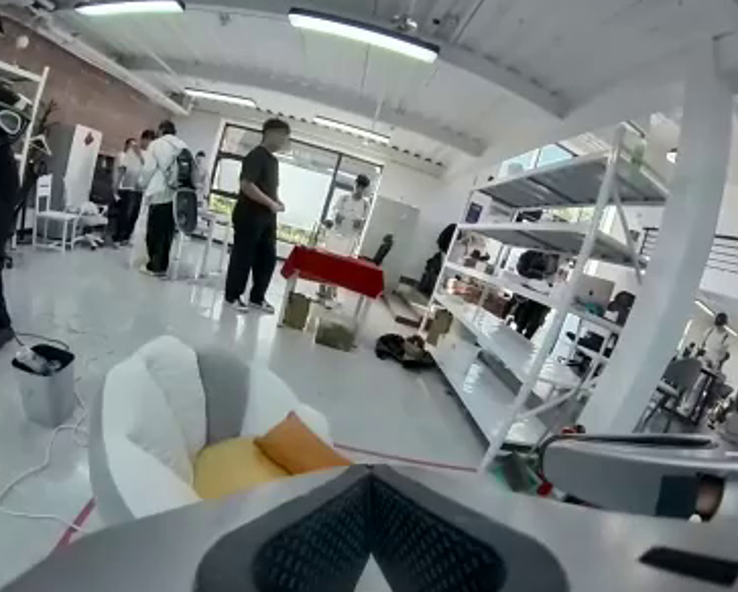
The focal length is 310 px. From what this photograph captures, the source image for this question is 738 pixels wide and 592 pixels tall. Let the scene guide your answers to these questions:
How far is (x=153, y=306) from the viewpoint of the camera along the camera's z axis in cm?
223.6

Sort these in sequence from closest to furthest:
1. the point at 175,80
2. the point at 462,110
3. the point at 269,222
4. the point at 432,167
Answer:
the point at 269,222 < the point at 462,110 < the point at 175,80 < the point at 432,167

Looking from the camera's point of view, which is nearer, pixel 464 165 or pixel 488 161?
pixel 488 161

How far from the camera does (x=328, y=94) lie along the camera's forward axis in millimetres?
3897

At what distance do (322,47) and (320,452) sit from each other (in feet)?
12.426

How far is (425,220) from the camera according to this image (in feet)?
19.267

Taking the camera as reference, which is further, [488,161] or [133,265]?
[488,161]

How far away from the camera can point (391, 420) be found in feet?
5.834

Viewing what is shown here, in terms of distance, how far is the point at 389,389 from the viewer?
2.168 m

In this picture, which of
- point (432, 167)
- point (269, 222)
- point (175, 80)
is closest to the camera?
point (269, 222)

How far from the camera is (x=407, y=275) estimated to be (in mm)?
6004

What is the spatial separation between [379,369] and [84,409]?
1986 millimetres

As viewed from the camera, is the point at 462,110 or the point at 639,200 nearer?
the point at 639,200

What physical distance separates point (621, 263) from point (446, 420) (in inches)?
62.28

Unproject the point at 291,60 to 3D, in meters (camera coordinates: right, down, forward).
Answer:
(-0.929, -2.915, 3.244)

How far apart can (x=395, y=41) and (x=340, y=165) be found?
13.535 feet

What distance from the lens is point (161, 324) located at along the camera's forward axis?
1.995 metres

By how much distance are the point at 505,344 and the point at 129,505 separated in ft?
6.781

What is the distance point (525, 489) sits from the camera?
133.7cm

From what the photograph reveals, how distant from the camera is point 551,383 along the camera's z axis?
4.876ft

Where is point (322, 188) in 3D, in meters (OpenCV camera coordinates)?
(-0.937, -2.189, 6.035)

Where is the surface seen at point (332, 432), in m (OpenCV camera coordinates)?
(-0.191, 0.712, 1.502)

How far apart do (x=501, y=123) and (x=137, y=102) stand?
5668 millimetres
